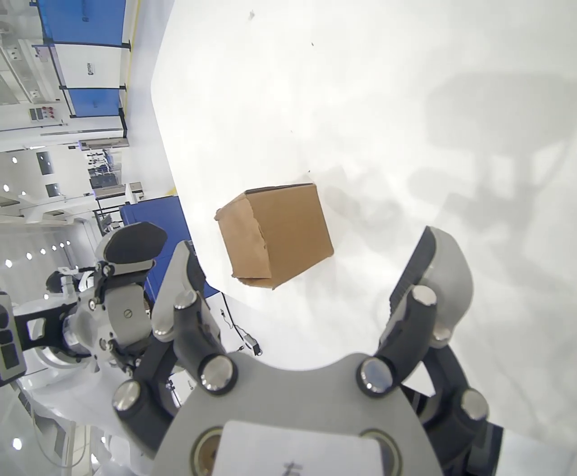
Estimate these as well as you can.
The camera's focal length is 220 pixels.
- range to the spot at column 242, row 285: 0.439 m.
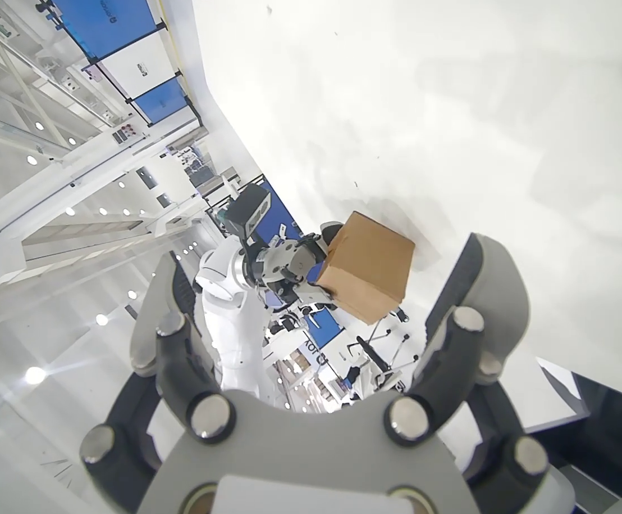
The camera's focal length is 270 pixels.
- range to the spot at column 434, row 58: 0.150 m.
